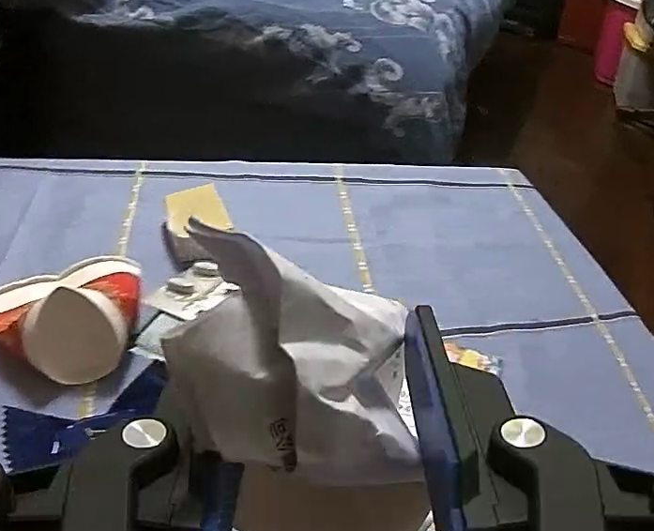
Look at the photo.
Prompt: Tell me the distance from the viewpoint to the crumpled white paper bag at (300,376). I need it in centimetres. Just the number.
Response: 8.2

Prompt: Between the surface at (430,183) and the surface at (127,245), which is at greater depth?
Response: surface at (430,183)

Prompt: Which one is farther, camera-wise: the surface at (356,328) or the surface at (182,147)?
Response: surface at (182,147)

